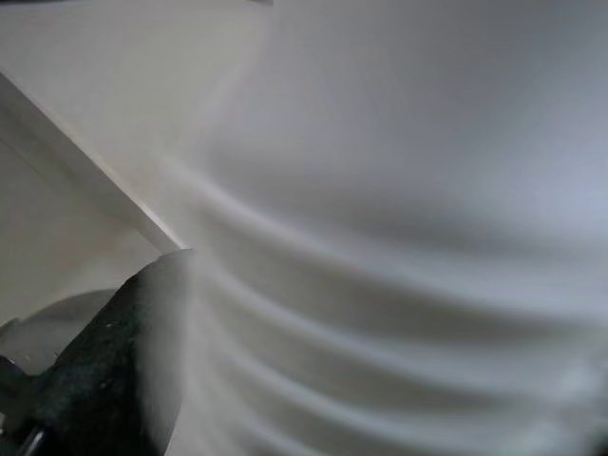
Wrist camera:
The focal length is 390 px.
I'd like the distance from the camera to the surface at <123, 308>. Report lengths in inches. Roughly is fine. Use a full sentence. Relative to the camera, the surface at <123, 308> sits at a depth of 3 in.
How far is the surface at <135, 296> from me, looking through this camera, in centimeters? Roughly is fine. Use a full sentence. The distance from the camera to the surface at <135, 296> is 7 cm.
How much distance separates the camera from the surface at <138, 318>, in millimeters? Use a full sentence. From the lens, the surface at <138, 318> is about 72 mm away.
